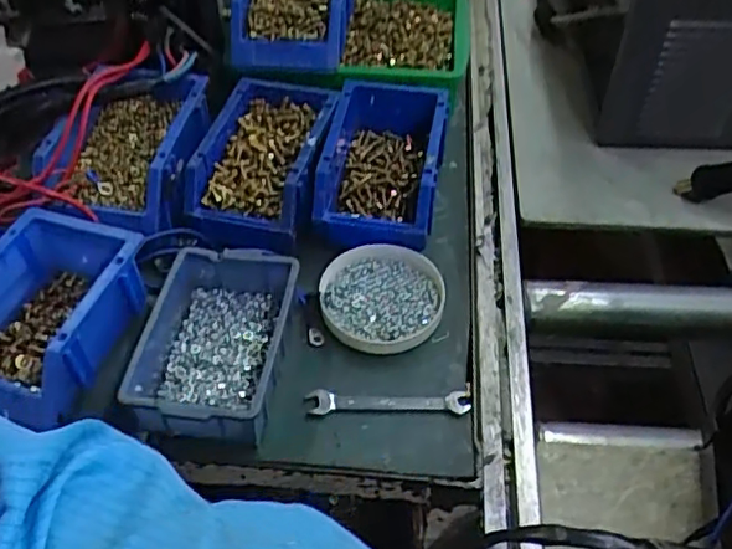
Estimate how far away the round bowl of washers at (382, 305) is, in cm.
60.9
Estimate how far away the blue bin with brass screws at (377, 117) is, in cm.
67.4
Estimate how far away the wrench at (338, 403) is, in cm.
55.1
